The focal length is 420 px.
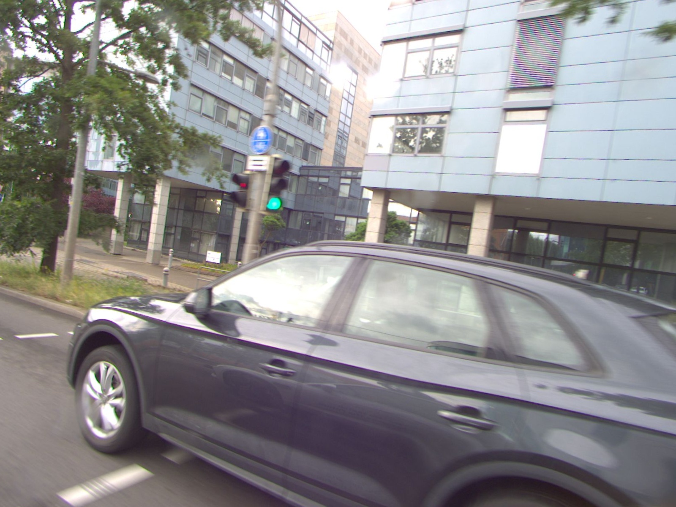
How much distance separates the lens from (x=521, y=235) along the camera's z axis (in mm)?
22333

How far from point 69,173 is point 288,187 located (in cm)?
819

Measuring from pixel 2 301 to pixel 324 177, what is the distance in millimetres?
33296

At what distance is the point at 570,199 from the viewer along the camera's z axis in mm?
15632

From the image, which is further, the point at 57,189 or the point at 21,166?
the point at 57,189

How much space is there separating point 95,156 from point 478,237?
1211 inches

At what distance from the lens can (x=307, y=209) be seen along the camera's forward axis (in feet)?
134

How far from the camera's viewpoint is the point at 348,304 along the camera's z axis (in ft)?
7.50

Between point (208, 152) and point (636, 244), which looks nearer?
point (208, 152)

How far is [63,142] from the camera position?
11094 millimetres

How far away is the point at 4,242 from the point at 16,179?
5.40ft

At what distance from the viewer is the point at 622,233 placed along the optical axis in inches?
791

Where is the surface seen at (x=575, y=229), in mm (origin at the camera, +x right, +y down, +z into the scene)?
(11701, -1135, 21040)

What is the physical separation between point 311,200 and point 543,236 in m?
23.5

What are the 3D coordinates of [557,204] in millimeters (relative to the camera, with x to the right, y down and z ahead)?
(8755, -1890, 17056)

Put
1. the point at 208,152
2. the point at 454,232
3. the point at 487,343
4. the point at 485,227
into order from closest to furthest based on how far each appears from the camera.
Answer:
1. the point at 487,343
2. the point at 208,152
3. the point at 485,227
4. the point at 454,232

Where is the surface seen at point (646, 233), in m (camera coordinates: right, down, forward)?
(15.18, -0.92, 21.11)

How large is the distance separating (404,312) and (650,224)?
20869 mm

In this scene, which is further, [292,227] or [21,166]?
[292,227]

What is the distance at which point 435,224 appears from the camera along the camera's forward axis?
2710 centimetres

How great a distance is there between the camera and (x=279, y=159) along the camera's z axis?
20.8 ft

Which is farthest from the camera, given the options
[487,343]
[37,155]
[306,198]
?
[306,198]

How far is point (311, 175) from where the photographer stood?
4083 cm
